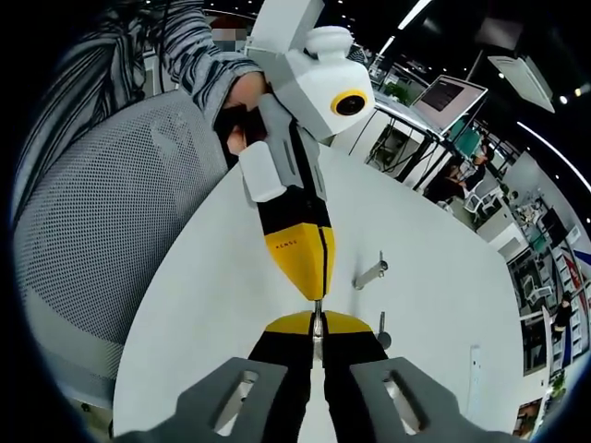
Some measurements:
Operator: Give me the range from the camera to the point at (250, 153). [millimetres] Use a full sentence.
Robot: The point at (250, 153) appears at a camera distance of 96 mm.
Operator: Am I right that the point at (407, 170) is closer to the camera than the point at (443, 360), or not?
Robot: nope
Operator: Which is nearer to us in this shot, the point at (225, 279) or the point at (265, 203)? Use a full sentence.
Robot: Of the point at (225, 279) and the point at (265, 203), the one in front from the camera's view is the point at (265, 203).
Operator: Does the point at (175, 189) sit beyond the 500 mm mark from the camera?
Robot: nope
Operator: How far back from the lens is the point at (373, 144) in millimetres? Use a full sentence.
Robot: From the look of it, the point at (373, 144) is 1810 mm from the camera.
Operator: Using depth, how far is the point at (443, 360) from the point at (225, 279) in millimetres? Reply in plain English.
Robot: Straight-line distance, the point at (443, 360) to the point at (225, 279): 371 mm.
